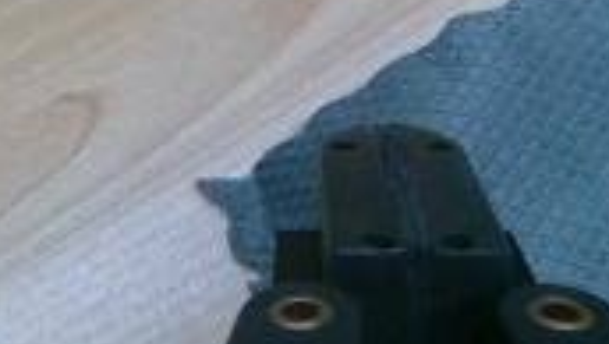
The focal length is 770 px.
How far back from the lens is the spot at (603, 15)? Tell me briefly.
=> 12.8 centimeters or so.
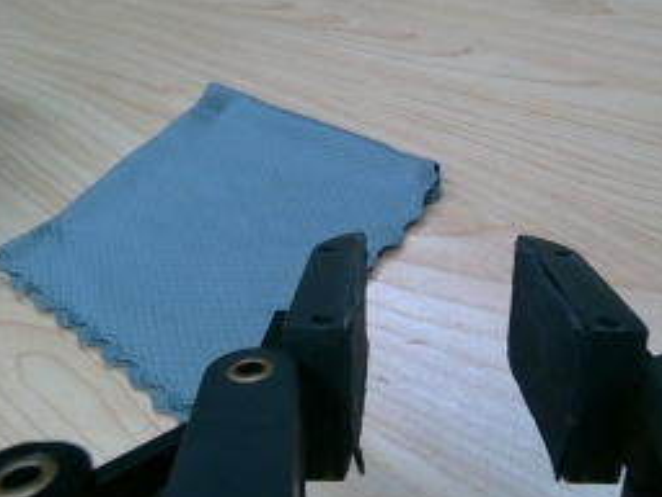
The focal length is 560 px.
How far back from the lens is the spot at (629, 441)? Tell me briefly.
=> 6.8 centimeters or so.
